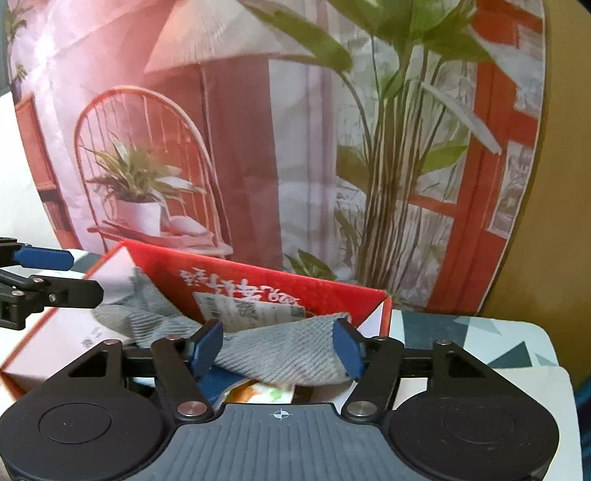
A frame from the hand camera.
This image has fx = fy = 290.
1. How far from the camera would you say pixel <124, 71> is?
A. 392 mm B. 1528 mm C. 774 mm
A.
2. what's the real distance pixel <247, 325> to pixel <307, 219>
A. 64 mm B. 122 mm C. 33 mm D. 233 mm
D.
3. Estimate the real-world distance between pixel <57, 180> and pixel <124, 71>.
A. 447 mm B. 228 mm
A.
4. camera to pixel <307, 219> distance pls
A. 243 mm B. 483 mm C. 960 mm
B.
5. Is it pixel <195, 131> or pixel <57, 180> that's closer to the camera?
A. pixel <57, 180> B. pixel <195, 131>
B.
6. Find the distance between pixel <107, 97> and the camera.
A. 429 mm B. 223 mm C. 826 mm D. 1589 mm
A.
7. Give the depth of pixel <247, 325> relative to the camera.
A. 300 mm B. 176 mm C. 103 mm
A.
